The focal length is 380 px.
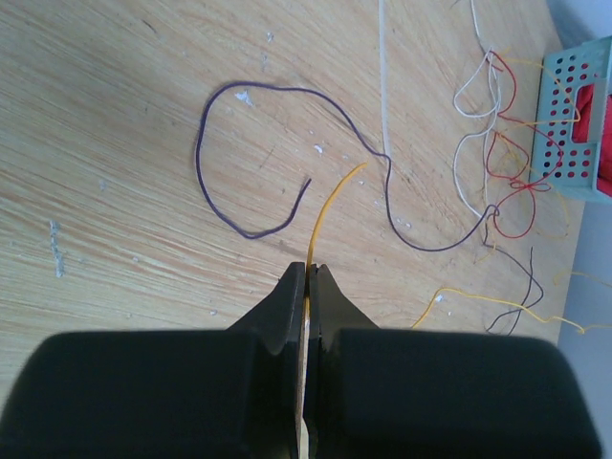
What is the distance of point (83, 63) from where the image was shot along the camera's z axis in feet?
0.540

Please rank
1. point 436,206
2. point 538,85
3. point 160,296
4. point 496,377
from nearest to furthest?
point 496,377 → point 160,296 → point 436,206 → point 538,85

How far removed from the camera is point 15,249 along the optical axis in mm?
155

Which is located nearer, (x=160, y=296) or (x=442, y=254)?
(x=160, y=296)

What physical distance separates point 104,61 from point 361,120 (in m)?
0.183

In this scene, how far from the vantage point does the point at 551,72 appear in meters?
0.532

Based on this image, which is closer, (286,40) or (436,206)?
(286,40)

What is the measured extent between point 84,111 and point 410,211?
27.2cm

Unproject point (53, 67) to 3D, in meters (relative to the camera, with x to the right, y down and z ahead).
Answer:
(-0.108, -0.069, 0.157)

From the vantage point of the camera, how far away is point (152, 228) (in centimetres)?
19.2

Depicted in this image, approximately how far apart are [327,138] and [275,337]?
21.4 cm

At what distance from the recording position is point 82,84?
16.5 cm

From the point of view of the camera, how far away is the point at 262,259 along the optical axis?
0.791ft

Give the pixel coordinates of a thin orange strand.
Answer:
(322, 212)

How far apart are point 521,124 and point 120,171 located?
0.524 m

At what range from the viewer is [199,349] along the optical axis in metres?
0.033

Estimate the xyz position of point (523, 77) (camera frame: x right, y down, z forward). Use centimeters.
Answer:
(29.4, -20.6, 50.2)

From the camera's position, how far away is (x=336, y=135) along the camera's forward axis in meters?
0.274
